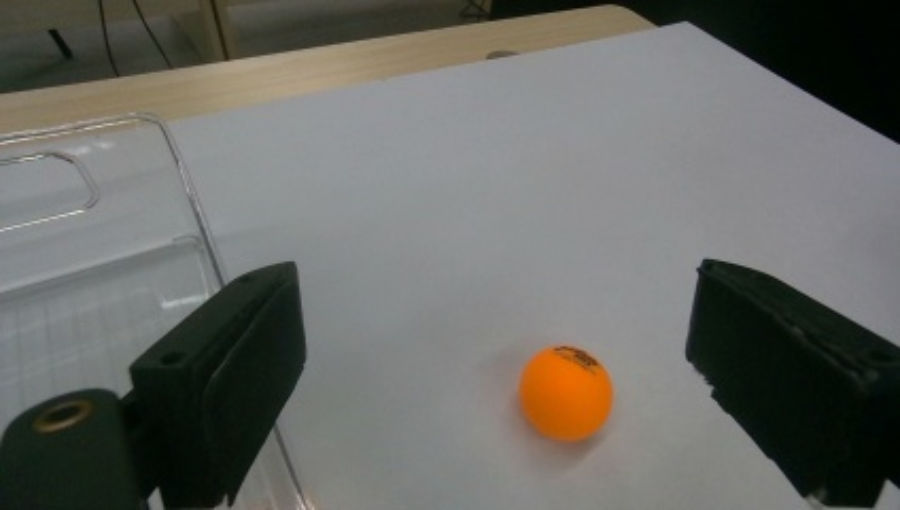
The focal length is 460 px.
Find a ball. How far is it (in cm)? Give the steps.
Pixel: (567, 389)
Edges: (518, 395), (612, 395)
Size in the image = 612 - 518 = 94 px
True size ≈ 3.9 cm
Distance from the camera = focal length * true size / size in the image = 460 * 3.9 / 94 = 19.1 cm
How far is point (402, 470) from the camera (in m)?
0.192
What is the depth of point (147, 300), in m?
0.224
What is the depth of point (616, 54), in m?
0.465
